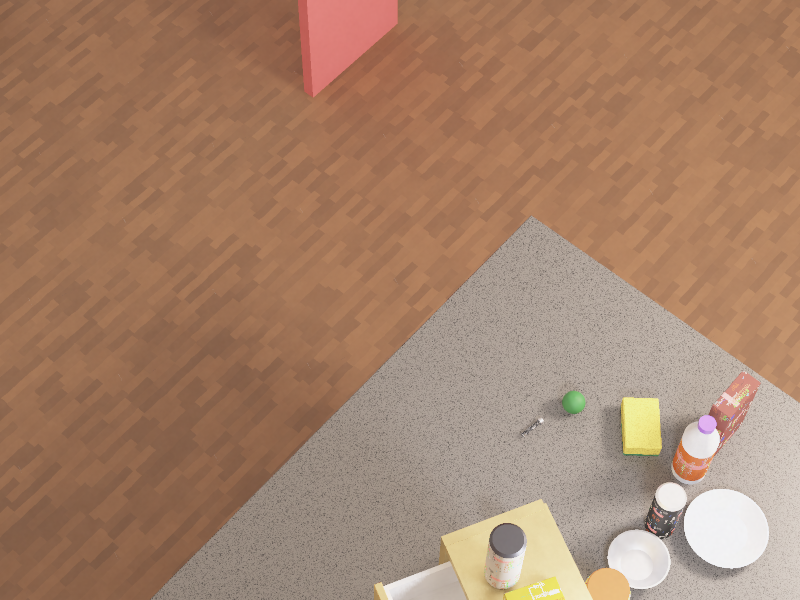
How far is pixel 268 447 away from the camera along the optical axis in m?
3.459

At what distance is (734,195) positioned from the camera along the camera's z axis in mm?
3828

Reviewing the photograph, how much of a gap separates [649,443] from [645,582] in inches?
10.02

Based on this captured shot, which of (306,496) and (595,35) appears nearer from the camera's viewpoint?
(306,496)

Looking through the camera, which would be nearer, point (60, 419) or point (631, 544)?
point (631, 544)

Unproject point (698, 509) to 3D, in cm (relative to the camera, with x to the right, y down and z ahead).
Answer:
(52.8, 37.1, 267.5)

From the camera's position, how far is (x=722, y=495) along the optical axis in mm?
2684

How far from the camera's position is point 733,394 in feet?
8.589

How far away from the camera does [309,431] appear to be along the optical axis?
11.419 ft

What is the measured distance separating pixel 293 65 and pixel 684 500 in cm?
192.1

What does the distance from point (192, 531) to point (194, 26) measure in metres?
1.461

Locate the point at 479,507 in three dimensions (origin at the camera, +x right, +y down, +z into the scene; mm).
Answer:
(141, 369, 2688)

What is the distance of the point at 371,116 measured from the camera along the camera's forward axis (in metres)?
3.946

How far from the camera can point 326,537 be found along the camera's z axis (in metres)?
2.657

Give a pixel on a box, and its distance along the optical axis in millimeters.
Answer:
(733, 406), 2606 millimeters

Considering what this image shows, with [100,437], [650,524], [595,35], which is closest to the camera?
[650,524]

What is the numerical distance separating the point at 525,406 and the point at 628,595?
46.4 centimetres

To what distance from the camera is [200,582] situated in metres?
2.612
